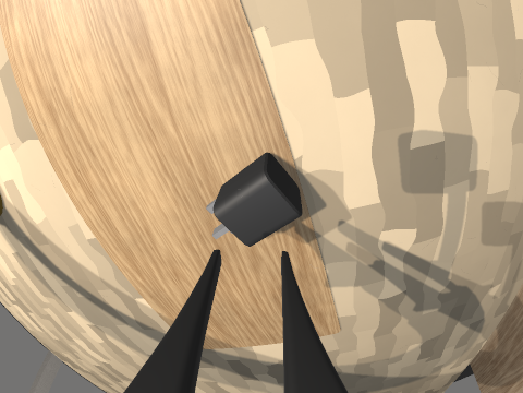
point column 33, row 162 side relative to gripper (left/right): left
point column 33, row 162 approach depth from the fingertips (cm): 8
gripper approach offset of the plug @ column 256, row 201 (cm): 4
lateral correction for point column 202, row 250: left
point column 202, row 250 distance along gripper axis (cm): 8
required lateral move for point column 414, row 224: right
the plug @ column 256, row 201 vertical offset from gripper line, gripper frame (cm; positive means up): +1
